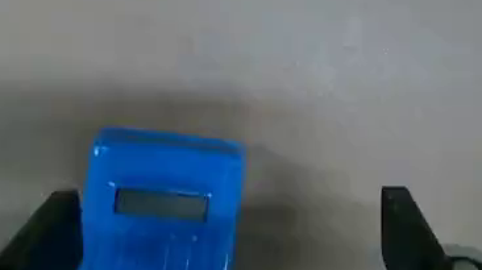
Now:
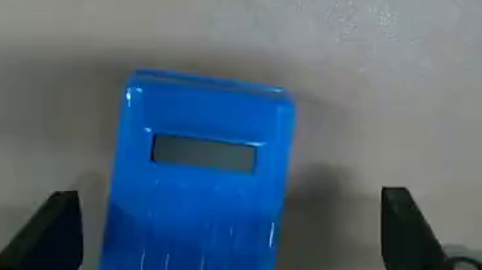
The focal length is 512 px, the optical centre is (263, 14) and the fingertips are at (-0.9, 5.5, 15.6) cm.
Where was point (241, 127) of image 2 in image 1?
[194, 179]
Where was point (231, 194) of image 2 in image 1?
[185, 234]
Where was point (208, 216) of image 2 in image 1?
[166, 253]
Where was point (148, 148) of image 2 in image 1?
[111, 200]
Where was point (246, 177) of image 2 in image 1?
[199, 222]
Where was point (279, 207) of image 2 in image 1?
[230, 244]
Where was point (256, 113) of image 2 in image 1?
[207, 167]
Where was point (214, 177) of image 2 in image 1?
[169, 223]
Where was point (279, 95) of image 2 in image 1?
[229, 149]
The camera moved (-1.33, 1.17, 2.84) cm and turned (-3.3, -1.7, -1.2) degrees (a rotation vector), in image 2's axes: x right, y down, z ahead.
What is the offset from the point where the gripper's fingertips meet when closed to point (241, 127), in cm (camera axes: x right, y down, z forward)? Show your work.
Same point in image 1: (194, 179)
Lens distortion: small
Corrected for the turn = (194, 179) rotated by (3.3, 1.7, 1.2) degrees = (207, 145)
Shift in x = 207 − 241 = -34 px
Pixels from centre = 207 − 263 = -56 px
Depth = (focal length × move right − pixels from centre × move ahead) ÷ shift = (512 × (-1.33) − (-56) × 2.84) ÷ (-34) = (-680.96 − (-159.04)) ÷ (-34) = -521.92 ÷ (-34) = 15.4 cm
Right of the camera = (x − centre x) × depth ÷ focal length = (241 − 263) × 15.4 ÷ 512 = -0.7 cm
Down from the camera = (y − centre y) × depth ÷ focal length = (127 − 14) × 15.4 ÷ 512 = 3.4 cm
From the fingertips = (right, down, depth) − fingertips = (-0.7, 3.4, 15.4) − (-0.9, 5.5, 15.6) = (0.2, -2.1, -0.2) cm
Between the fingers? no
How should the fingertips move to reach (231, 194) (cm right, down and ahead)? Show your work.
Same point in image 1: (185, 234)
Lens distortion: small
Corrected for the turn = (185, 234) rotated by (3.3, 1.7, 1.2) degrees = (198, 198)
Shift in x = 198 − 231 = -33 px
Pixels from centre = 198 − 263 = -65 px
Depth = (focal length × move right − pixels from centre × move ahead) ÷ shift = (512 × (-1.33) − (-65) × 2.84) ÷ (-33) = (-680.96 − (-184.6)) ÷ (-33) = -496.36 ÷ (-33) = 15.0 cm
Right of the camera = (x − centre x) × depth ÷ focal length = (231 − 263) × 15.0 ÷ 512 = -0.9 cm
Down from the camera = (y − centre y) × depth ÷ focal length = (194 − 14) × 15.0 ÷ 512 = 5.3 cm
From the fingertips = (right, down, depth) − fingertips = (-0.9, 5.3, 15.0) − (-0.9, 5.5, 15.6) = (0.0, -0.2, -0.6) cm
Between the fingers? yes
